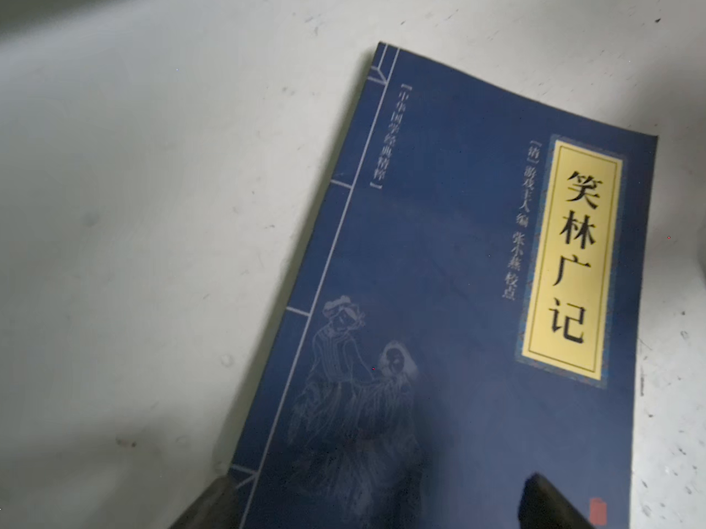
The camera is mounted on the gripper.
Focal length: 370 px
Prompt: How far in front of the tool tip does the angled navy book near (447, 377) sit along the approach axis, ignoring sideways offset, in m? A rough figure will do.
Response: 0.04 m

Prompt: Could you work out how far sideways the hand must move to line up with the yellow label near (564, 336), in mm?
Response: Right by 70 mm

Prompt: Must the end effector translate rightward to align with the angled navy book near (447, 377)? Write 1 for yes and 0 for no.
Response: 1

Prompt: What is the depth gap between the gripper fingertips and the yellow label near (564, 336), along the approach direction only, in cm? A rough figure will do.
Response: 5 cm

